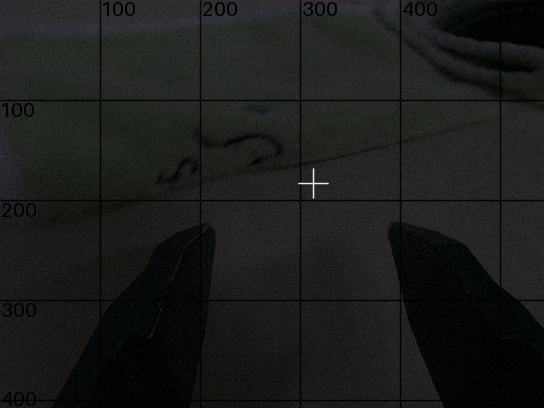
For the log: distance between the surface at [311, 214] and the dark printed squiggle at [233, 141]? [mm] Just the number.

42

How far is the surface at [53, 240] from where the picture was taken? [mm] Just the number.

99

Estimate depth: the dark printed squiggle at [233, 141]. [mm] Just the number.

131

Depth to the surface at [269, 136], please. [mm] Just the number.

136

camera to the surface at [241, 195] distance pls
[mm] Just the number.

120

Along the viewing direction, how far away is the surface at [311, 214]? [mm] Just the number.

121

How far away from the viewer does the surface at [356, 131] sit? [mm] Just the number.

148

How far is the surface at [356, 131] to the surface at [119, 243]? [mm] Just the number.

105

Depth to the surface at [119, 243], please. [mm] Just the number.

102

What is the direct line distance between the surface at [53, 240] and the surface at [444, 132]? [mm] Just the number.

166

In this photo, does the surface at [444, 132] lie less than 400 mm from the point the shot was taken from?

yes

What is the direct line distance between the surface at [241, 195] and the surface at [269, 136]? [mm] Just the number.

31

